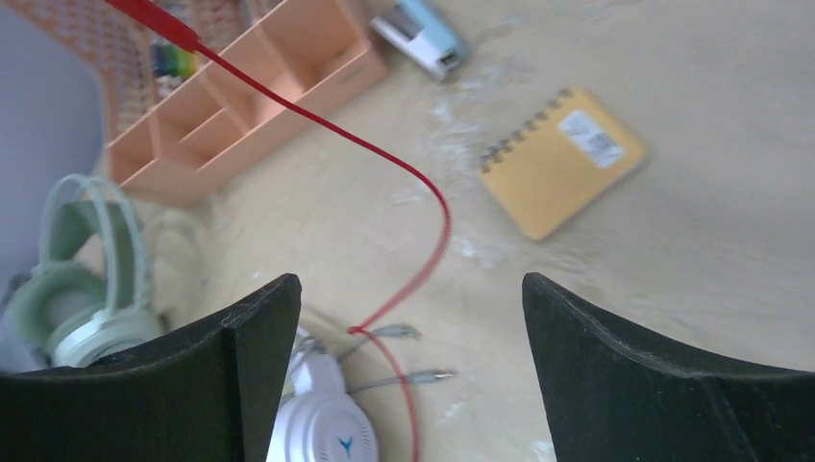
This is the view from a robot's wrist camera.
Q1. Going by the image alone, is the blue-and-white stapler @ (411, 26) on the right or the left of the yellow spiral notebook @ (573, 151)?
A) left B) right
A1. A

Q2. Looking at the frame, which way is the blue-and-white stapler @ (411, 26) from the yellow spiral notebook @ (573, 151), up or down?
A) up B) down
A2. A

